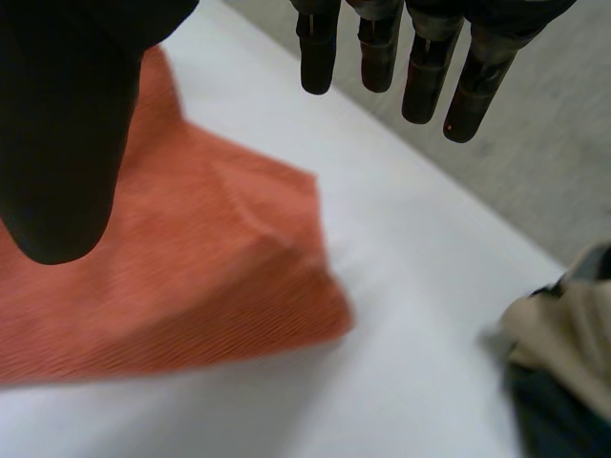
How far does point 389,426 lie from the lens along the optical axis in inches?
8.92

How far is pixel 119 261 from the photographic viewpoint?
0.743 ft

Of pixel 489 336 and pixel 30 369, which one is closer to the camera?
pixel 30 369

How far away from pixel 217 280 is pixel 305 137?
291 millimetres

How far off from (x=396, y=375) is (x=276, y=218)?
0.505 ft

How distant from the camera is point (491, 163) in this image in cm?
63.3

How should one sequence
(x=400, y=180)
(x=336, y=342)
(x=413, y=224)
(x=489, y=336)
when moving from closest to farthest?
(x=336, y=342) → (x=489, y=336) → (x=413, y=224) → (x=400, y=180)

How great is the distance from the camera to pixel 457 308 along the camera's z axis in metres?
0.358

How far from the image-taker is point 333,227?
0.361 m

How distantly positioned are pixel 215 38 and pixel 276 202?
42.4 cm

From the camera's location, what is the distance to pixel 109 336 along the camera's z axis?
0.191m

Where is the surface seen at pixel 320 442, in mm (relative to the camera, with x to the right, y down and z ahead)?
(10, 116, 200)

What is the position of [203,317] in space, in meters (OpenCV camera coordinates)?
(-0.058, 0.054, 0.223)

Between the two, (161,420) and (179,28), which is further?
(179,28)

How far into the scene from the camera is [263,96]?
0.527 meters

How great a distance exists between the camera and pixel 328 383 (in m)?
0.230

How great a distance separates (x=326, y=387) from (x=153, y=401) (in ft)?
0.325

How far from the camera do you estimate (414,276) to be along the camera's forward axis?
1.194ft

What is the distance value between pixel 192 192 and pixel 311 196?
125 mm

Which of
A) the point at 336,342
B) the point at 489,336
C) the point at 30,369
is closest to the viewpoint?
the point at 30,369

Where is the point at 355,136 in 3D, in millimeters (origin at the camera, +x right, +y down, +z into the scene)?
(83, -138, 584)

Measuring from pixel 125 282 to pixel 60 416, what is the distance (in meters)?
0.076
